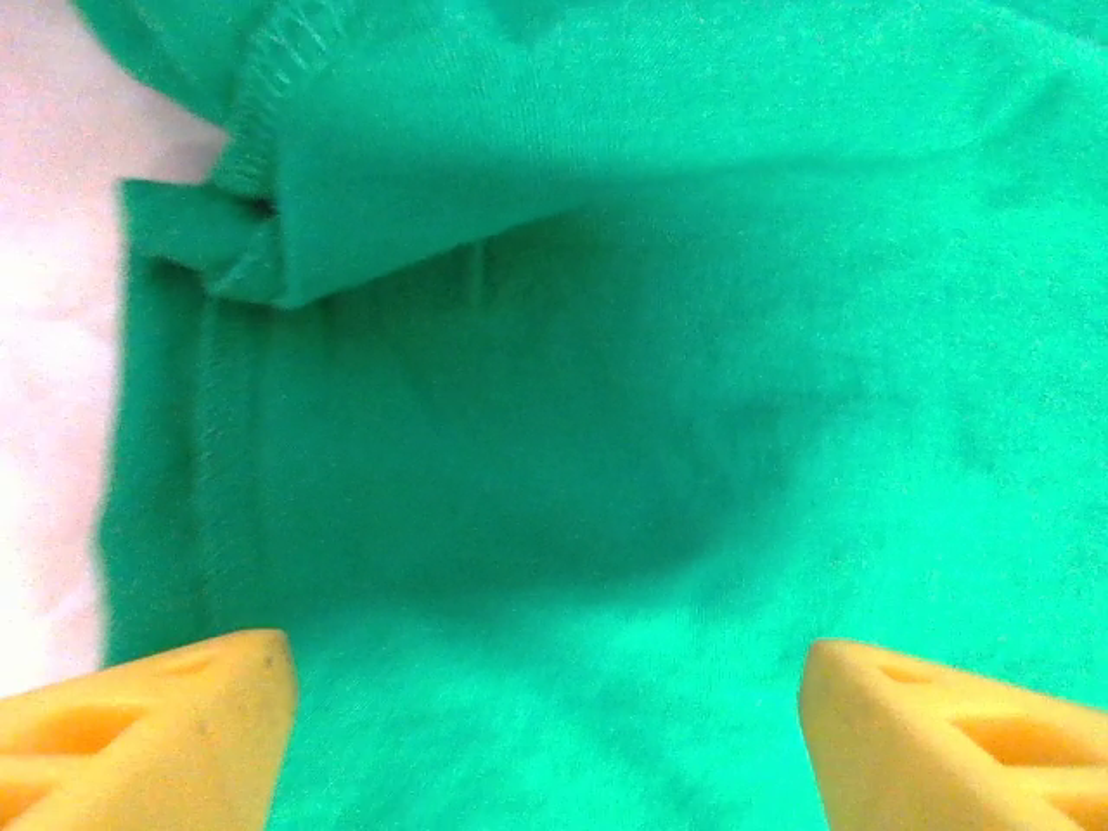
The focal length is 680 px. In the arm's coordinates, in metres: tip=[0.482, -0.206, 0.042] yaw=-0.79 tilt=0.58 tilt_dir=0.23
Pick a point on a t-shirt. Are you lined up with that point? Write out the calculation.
T-shirt: pixel (658, 347)
Where the gripper would land: (504, 627)
Gap right in the image ~ 0.027 m
Gap up in the image ~ 0.049 m
Image right, in the arm's axes = (cos(yaw), sin(yaw)) = (cos(-0.79), sin(-0.79)) = (0.704, -0.710)
Image up, in the arm's axes = (-sin(yaw), cos(yaw)) = (0.710, 0.704)
Move = gap right * image right + gap up * image up = 0.027 * (0.704, -0.710) + 0.049 * (0.710, 0.704) = (0.054, 0.015) m
New position = tip + move = (0.482, -0.206) + (0.054, 0.015) = (0.536, -0.191) m
Length of the move = sqrt(0.054**2 + 0.015**2) = 0.056 m
Lined up (within 0.02 m)? 0.056 >= 0.02, so no
